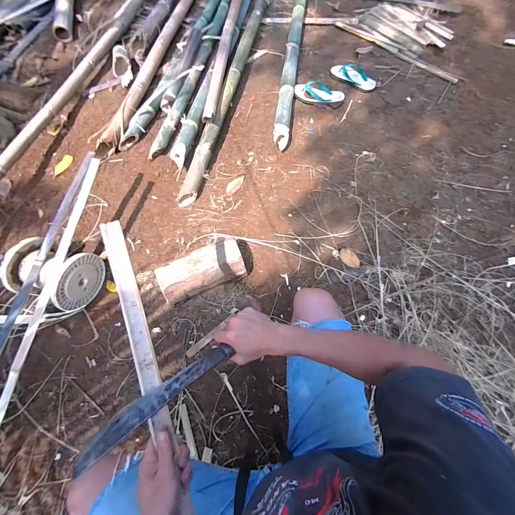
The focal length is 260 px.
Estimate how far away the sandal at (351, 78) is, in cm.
134.3
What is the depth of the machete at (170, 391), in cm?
46.1
